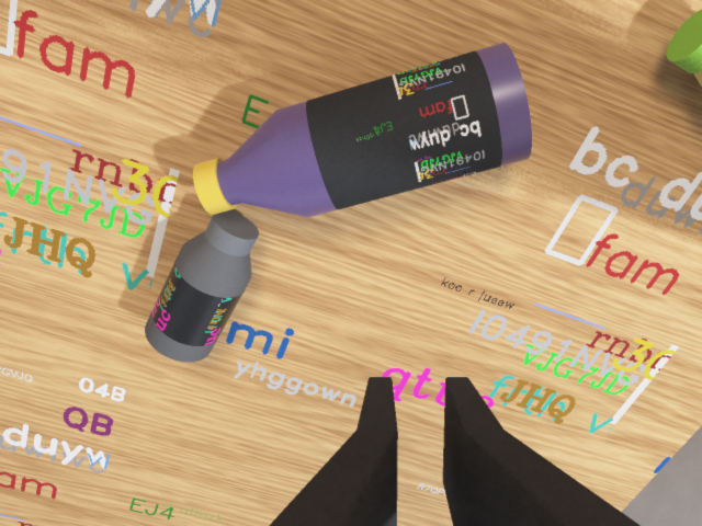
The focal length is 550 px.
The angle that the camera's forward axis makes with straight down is 28 deg.
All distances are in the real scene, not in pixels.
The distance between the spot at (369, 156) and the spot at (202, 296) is 136 millimetres.
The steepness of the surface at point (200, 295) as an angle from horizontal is 1 deg.
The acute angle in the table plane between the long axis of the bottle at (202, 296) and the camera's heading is 29 deg.
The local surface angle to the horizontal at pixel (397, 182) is 34 deg.
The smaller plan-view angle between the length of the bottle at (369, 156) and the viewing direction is 73 deg.
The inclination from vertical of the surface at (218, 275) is 59 deg.
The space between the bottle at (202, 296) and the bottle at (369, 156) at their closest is 5 millimetres.
